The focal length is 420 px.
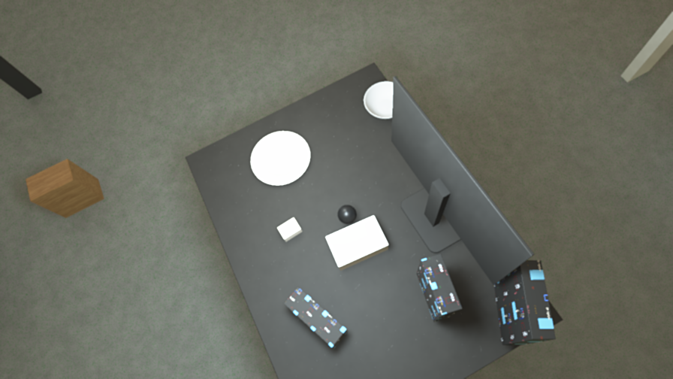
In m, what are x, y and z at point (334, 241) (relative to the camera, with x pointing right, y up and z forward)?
(-0.006, -0.171, 1.399)

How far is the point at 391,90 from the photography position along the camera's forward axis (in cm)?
165.0

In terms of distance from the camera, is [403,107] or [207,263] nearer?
[403,107]

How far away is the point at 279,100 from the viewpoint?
2535 mm

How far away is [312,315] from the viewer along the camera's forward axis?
1.297 m

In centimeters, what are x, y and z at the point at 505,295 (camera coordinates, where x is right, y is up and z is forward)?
(49.2, -30.7, 122.0)

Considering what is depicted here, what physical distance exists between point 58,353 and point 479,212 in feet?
7.046

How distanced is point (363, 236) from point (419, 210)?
227 millimetres

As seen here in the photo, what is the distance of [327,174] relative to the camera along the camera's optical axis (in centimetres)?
156.4

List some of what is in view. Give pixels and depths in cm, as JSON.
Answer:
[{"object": "bowl", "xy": [380, 100], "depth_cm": 166.1}, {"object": "monitor", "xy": [451, 195], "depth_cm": 119.6}, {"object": "box", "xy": [524, 306], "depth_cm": 106.2}]

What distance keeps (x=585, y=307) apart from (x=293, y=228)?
1415mm

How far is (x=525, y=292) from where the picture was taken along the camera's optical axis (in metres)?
1.059

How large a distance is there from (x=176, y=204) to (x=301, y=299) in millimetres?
1308

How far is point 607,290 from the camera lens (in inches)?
75.76

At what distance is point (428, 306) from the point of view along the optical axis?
1335 millimetres

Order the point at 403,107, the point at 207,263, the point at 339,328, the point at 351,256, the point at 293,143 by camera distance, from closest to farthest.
the point at 403,107
the point at 339,328
the point at 351,256
the point at 293,143
the point at 207,263

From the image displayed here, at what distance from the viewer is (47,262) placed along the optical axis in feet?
7.473

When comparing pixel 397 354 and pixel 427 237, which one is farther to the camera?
pixel 427 237
